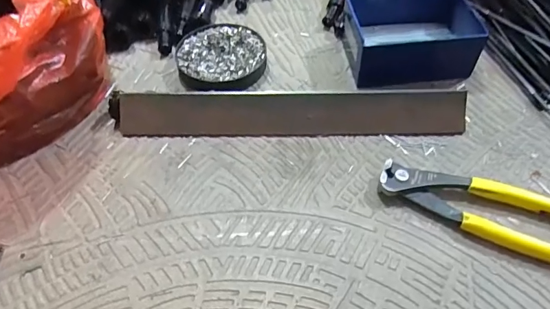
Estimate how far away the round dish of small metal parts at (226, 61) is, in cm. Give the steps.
Opposite edges: (174, 57), (267, 57)
Physical size ≈ 8.7 cm
Size in the image = 267 − 174 = 93 px
Focal length ≈ 420 px
Distance from the camera = focal length × physical size / size in the image = 420 × 8.7 / 93 = 39.3 cm
